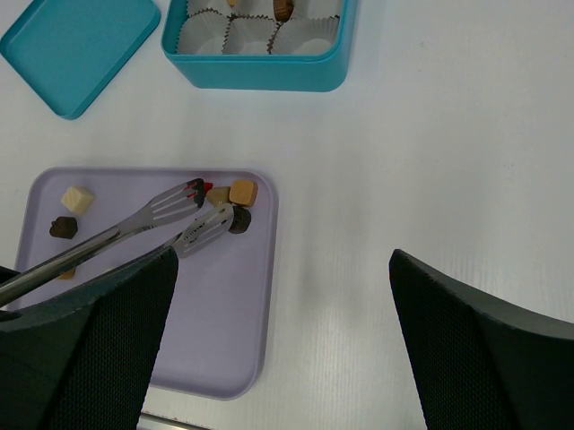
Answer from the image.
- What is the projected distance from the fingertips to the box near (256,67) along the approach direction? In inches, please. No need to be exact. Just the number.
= 9
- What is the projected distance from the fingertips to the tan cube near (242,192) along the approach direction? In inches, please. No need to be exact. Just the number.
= 6
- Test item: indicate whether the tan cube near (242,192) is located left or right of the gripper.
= left
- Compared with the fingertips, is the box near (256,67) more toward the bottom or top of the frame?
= top
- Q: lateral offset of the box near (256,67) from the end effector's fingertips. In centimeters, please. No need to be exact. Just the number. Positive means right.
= -3
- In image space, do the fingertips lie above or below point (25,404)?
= above
